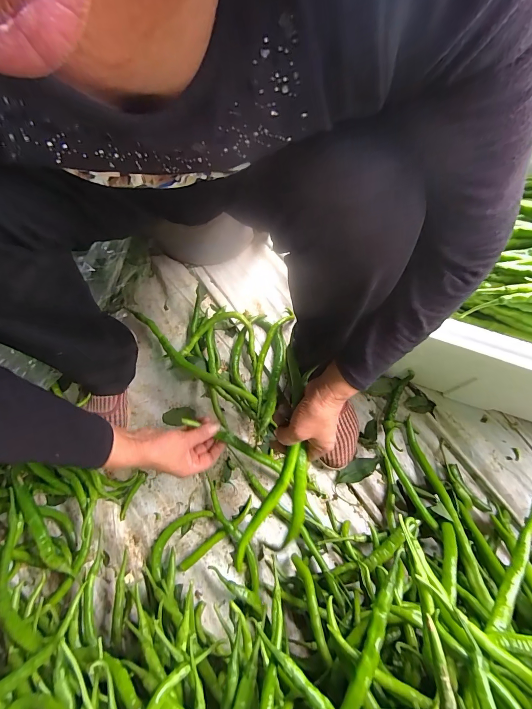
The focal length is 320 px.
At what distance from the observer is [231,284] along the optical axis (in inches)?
27.71

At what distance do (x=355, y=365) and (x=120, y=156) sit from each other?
28.0 cm

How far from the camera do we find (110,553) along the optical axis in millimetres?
488

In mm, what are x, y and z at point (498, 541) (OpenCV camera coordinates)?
(352, 284, 485)

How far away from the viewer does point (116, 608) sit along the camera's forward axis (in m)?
0.435

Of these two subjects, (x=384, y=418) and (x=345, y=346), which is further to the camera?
(x=384, y=418)

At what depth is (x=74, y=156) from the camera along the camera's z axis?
0.205m

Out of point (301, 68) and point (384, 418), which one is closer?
point (301, 68)

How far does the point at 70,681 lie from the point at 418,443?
0.563 meters

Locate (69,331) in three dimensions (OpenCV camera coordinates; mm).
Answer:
(-223, -26, 363)

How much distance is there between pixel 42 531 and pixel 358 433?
1.680 feet

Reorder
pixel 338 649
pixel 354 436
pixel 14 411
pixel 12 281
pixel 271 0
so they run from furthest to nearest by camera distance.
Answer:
pixel 354 436, pixel 338 649, pixel 14 411, pixel 12 281, pixel 271 0

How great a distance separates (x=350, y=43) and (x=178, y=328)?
572 millimetres

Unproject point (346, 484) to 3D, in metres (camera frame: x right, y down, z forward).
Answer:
(0.137, 0.221, 0.544)

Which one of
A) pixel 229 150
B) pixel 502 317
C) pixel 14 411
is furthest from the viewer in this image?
pixel 502 317

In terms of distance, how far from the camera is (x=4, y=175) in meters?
0.225

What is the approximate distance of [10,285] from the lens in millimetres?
266

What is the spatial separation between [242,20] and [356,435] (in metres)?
0.531

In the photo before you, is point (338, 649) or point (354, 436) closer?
point (338, 649)

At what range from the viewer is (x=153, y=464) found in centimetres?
41.2

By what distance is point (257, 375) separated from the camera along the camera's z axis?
608mm

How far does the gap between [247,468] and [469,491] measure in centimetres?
37.4

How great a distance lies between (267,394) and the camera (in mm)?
580
